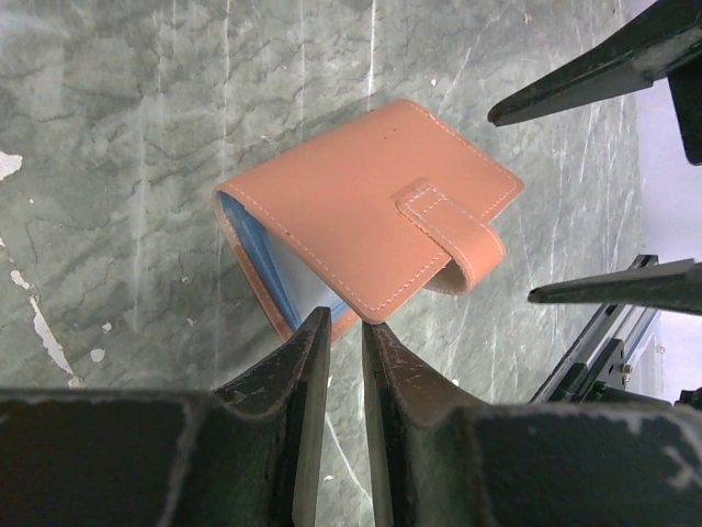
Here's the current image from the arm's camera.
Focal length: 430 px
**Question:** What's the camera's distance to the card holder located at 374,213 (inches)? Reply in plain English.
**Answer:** The range from the camera to the card holder located at 374,213 is 5.8 in.

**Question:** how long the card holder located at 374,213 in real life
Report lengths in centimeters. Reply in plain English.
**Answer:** The longest side of the card holder located at 374,213 is approximately 11.3 cm.

